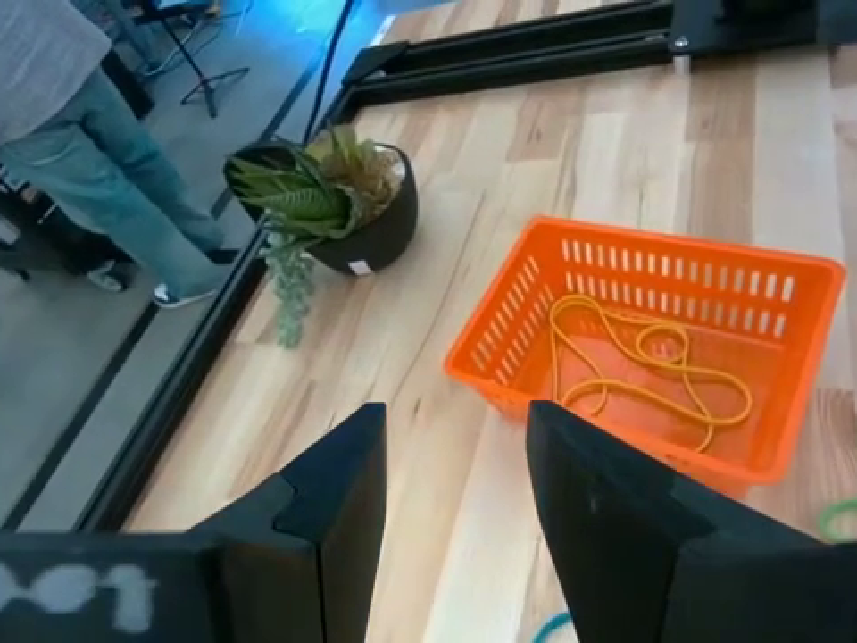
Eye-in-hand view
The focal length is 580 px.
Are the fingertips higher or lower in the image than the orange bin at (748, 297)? lower
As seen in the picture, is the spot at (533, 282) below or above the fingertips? above
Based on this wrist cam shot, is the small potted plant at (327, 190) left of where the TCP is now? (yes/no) yes
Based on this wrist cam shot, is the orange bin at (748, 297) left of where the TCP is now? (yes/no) no
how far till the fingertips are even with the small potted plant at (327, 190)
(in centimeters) 28.5 centimeters
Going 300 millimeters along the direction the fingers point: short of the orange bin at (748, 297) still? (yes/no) no
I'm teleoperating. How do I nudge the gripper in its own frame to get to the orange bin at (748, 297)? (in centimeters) right 15.9 centimeters; down 2.9 centimeters; forward 17.9 centimeters
